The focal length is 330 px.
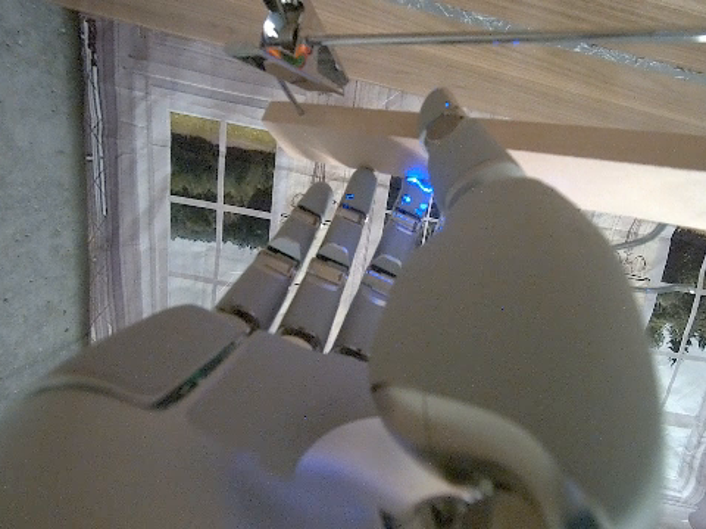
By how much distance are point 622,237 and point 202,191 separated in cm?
74.2

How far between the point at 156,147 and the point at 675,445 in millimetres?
1120

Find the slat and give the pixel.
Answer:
[643,162]

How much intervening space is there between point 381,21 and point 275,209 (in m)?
0.326

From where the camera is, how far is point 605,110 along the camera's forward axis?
0.392 m

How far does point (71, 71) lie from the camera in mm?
564

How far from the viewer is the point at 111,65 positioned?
0.535m

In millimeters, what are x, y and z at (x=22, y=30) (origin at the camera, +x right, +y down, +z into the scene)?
(-441, -291, 499)

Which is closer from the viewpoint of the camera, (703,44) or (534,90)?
(703,44)

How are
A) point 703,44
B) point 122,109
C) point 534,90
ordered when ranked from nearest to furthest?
point 703,44 → point 534,90 → point 122,109

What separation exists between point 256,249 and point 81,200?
11.97 inches

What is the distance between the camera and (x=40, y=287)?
58.1 centimetres

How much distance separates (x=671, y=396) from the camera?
59.4 centimetres

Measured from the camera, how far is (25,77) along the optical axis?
1.678 feet

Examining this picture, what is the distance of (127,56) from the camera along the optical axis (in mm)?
530

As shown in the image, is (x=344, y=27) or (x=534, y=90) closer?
(x=344, y=27)

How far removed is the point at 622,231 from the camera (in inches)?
21.60

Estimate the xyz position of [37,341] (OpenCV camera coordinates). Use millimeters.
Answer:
(-514, 119, 587)
